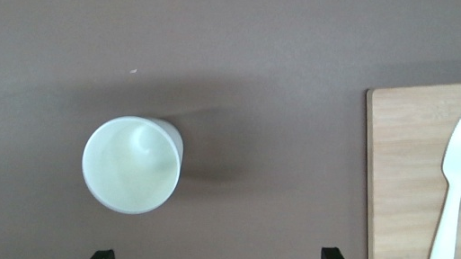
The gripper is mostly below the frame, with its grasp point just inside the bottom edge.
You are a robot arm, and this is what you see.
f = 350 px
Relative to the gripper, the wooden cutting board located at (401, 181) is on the right.
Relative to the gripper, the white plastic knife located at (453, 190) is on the right.
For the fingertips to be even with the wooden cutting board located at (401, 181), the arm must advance 17.5 cm.
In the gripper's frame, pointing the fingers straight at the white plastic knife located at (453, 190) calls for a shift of 22.2 cm to the right and 2.3 cm down.
